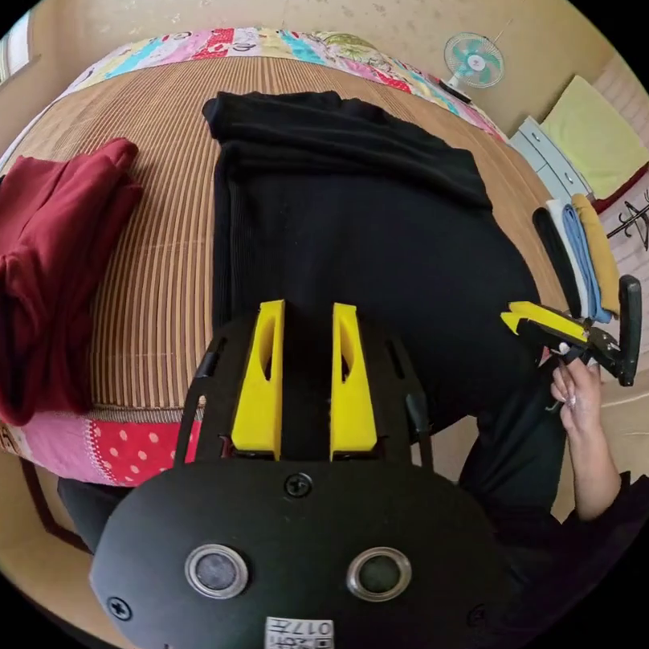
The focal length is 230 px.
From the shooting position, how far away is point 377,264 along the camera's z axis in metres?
0.23

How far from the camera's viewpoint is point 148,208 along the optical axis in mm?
181

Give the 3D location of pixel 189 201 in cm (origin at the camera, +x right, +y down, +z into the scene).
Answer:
(-14.4, -13.1, 19.4)

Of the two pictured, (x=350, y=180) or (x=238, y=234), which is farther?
(x=350, y=180)

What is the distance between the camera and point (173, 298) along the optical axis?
0.17m

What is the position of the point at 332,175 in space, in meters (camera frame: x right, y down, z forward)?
(0.012, -0.180, 0.240)

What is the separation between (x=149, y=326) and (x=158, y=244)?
0.08 metres

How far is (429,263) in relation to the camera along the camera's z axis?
0.25 m

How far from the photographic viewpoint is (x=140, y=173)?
0.19 metres

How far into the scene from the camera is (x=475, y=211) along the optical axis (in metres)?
0.31

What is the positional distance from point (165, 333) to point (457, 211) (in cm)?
40.7

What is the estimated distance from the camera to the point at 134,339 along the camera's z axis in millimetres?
151

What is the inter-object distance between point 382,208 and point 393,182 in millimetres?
59

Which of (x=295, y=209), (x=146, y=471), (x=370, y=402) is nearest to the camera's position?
(x=370, y=402)

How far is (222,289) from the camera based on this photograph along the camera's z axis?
17.0 cm

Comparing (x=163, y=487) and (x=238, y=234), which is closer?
(x=163, y=487)

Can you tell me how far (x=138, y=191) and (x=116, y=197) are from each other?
0.099 ft

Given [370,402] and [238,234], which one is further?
[238,234]

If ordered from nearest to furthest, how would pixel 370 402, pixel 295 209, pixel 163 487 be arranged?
pixel 163 487, pixel 370 402, pixel 295 209

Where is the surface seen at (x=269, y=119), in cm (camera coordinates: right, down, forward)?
(-7.0, -27.9, 22.5)

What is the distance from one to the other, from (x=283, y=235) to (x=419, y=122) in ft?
1.96

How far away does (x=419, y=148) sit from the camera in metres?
0.33

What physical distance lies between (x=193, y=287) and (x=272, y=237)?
86 millimetres
